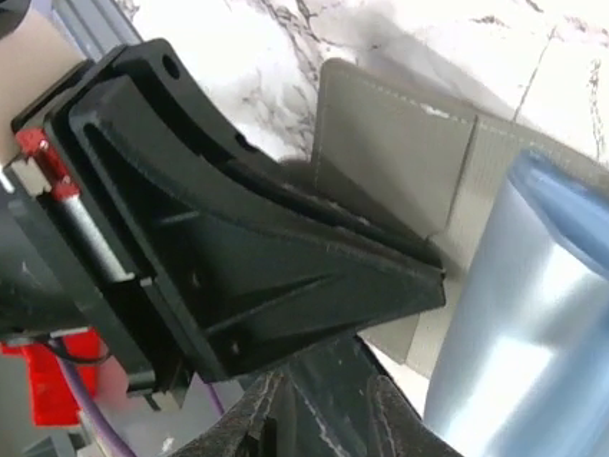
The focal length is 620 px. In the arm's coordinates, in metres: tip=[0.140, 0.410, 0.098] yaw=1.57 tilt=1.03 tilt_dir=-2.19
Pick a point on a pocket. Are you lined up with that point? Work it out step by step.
Pocket: at (585, 333)
Where the gripper would land if lowered vertically: (498, 327)
Offset right in the picture ≈ 0.025 m
Offset up in the picture ≈ 0.005 m
Picture right, in the arm's axes = (cos(yaw), sin(yaw)) = (cos(1.57), sin(1.57)) = (0.001, 1.000)
Picture up, in the arm's axes = (-sin(yaw), cos(yaw)) = (-1.000, 0.001)
Move = offset right × picture right + offset up × picture up = 0.025 × (0.001, 1.000) + 0.005 × (-1.000, 0.001) = (-0.005, 0.025) m
Goal = tip + move = (0.140, 0.410) + (-0.005, 0.025) = (0.135, 0.435) m
Distance to move = √((-0.005)² + 0.025²) = 0.025 m
Lined up (within 0.02 m)? 0.025 ≥ 0.02, so no
